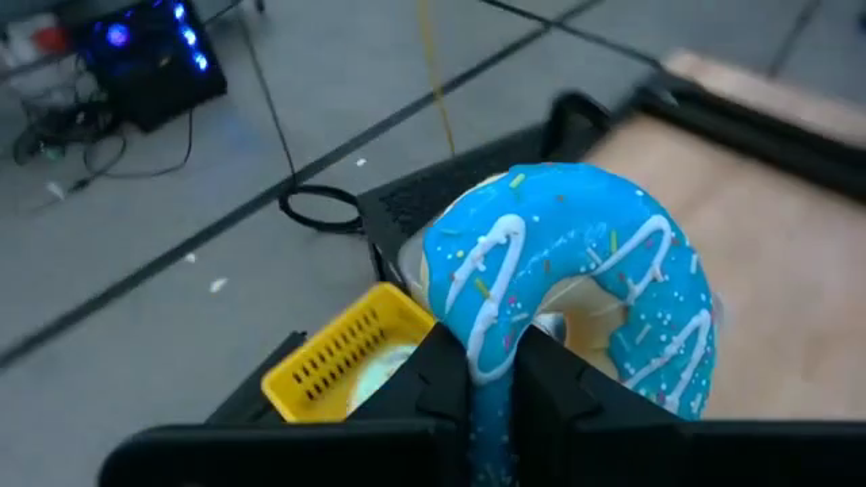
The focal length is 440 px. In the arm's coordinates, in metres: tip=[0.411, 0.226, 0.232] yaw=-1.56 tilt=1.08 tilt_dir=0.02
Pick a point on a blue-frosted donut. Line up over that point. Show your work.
Blue-frosted donut: at (560, 222)
Spot straight below the gripper: (477, 325)
Gap right in the image ≈ 0.016 m
Gap up in the image ≈ 0.004 m
Image right, in the arm's axes = (cos(yaw), sin(yaw)) = (cos(-1.56), sin(-1.56)) = (0.011, -1.000)
Image up, in the arm's axes = (-sin(yaw), cos(yaw)) = (1.000, 0.011)
Move = gap right * image right + gap up * image up = 0.016 * (0.011, -1.000) + 0.004 * (1.000, 0.011) = (0.004, -0.016) m
Target = tip + move = (0.411, 0.226) + (0.004, -0.016) = (0.415, 0.210) m
Length of the move = sqrt(0.004^2 + (-0.016)^2) = 0.016 m
Lined up already (within 0.02 m)? 0.016 < 0.02, so yes
